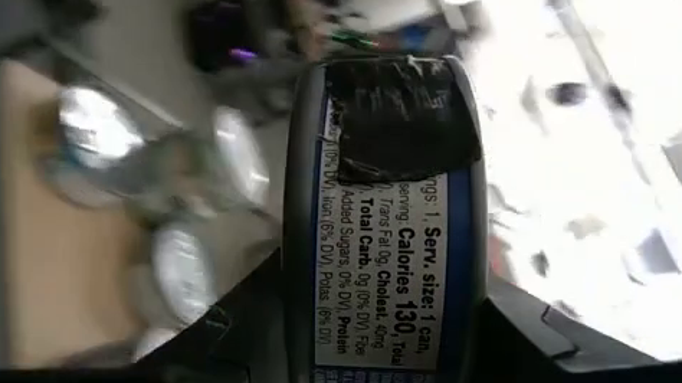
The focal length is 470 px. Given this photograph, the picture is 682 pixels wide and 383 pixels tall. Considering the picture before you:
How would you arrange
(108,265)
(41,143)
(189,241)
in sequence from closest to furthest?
(41,143), (108,265), (189,241)

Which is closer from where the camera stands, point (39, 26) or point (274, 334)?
point (274, 334)

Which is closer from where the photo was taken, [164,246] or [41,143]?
[41,143]

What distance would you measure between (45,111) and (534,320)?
12.60 inches

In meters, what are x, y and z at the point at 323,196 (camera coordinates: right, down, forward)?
(-0.003, 0.001, 0.078)

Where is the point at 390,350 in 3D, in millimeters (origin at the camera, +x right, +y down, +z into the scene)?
(8, 27, 80)

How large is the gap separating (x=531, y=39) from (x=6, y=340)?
10.243 feet

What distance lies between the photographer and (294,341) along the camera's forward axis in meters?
0.081

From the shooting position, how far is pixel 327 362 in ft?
0.266

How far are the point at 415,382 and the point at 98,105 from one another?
1.036ft

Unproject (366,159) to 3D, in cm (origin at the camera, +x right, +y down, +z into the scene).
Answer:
(0.4, -0.5, 7.9)

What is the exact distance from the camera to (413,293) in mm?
77

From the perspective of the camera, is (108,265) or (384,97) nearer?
(384,97)

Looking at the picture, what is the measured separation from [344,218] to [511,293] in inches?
1.27

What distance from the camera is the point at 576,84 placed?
2.847 m

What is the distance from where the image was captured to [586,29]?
2.782m

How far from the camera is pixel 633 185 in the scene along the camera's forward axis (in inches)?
111.53

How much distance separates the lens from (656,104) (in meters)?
2.723

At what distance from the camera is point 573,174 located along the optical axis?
2921 millimetres

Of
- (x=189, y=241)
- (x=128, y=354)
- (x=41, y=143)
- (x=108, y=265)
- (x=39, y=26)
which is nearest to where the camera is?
(x=128, y=354)

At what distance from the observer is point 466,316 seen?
0.079 meters

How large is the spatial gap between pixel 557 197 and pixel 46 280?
3.089m

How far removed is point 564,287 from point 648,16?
1656mm
